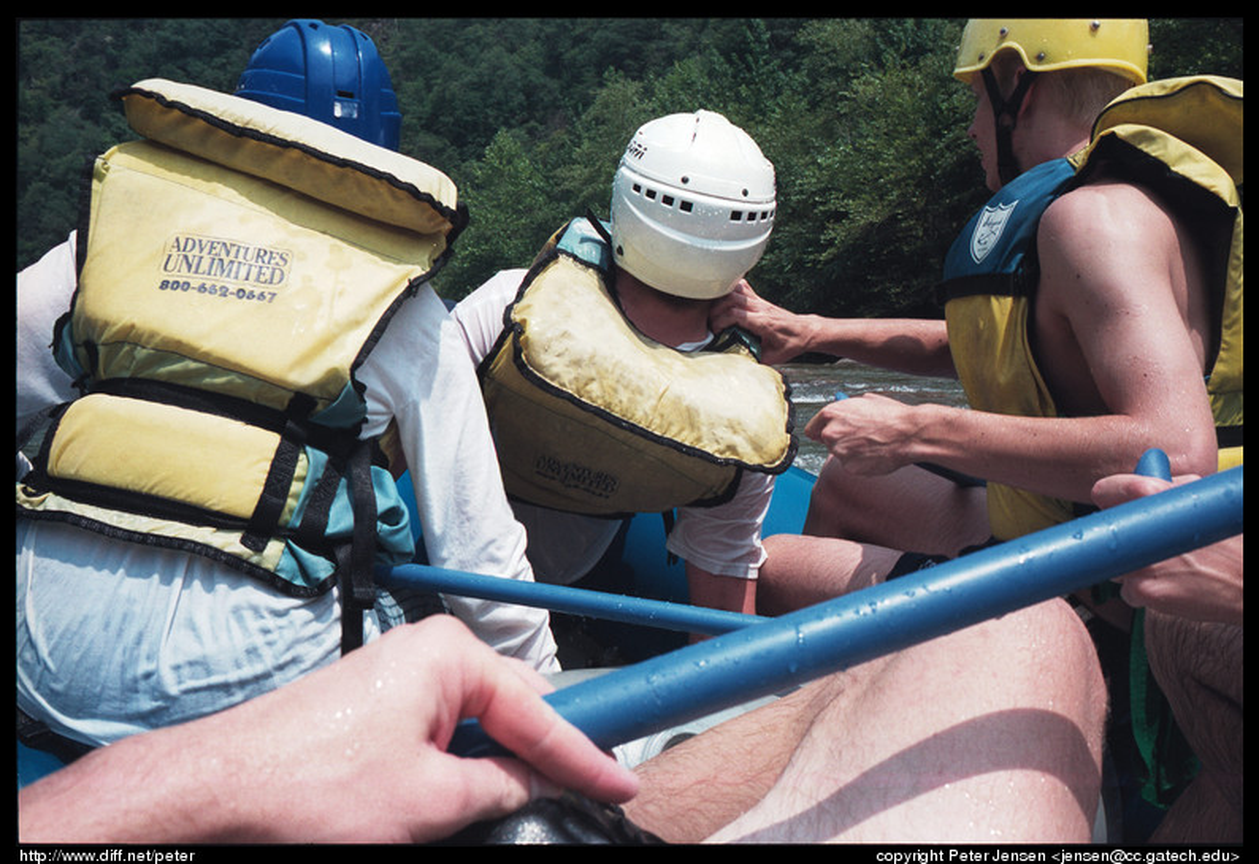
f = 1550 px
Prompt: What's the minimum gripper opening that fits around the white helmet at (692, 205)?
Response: about 22 cm

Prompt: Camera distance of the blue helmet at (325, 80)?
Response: about 202 cm

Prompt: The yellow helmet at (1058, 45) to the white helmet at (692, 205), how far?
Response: about 52 cm

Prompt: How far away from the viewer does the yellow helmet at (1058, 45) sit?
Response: about 202 cm

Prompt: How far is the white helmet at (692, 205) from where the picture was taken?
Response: about 211 cm

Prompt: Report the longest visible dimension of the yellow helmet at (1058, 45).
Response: about 24 cm

